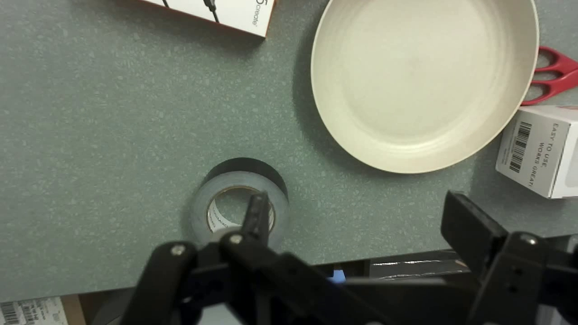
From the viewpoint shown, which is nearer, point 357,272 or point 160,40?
point 160,40

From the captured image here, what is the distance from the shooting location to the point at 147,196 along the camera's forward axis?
42.6cm

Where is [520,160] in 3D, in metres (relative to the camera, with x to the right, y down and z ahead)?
(0.279, -0.005, 0.401)

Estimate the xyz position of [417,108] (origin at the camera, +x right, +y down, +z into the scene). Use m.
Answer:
(0.156, -0.068, 0.406)

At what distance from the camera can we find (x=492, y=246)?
0.405 feet

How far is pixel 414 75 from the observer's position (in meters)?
0.392

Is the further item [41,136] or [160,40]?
[41,136]

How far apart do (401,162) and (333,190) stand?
3.71 inches

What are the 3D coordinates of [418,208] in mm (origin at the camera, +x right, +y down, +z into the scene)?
(178, 61, 458)

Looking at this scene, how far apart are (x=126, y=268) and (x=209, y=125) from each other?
24.1 cm

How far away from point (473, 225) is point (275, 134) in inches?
11.72

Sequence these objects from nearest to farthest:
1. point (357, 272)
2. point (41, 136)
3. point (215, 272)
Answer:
point (215, 272) < point (41, 136) < point (357, 272)

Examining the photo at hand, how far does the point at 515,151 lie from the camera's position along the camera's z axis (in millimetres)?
407

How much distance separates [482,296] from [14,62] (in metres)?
0.473

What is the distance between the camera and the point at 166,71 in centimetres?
37.7

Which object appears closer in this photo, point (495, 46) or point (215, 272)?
point (215, 272)

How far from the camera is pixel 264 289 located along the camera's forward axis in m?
0.093

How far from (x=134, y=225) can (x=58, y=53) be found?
22.2 centimetres

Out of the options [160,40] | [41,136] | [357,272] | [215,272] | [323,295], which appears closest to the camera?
[323,295]

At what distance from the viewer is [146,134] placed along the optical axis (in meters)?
0.399

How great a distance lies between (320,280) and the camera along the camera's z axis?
8.9 centimetres

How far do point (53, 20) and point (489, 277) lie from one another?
443 millimetres

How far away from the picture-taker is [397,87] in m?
0.396
